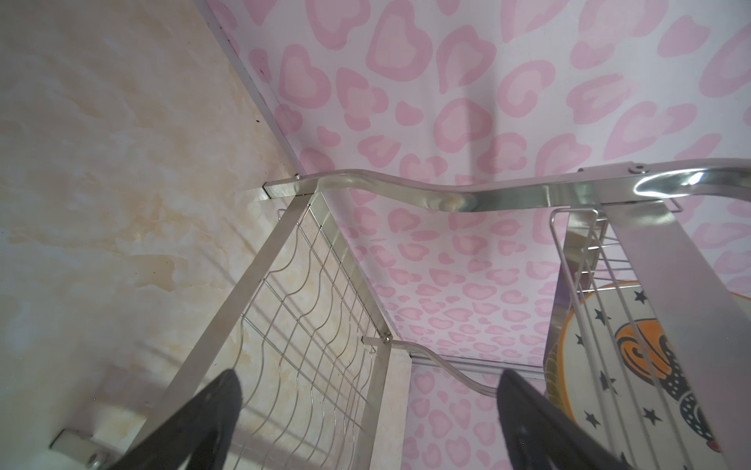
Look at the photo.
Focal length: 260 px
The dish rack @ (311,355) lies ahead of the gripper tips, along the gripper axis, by 22.3 centimetres.
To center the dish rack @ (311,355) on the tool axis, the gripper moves 8.6 centimetres left and 25.3 centimetres down.
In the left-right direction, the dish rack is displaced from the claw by 8.6 centimetres left.
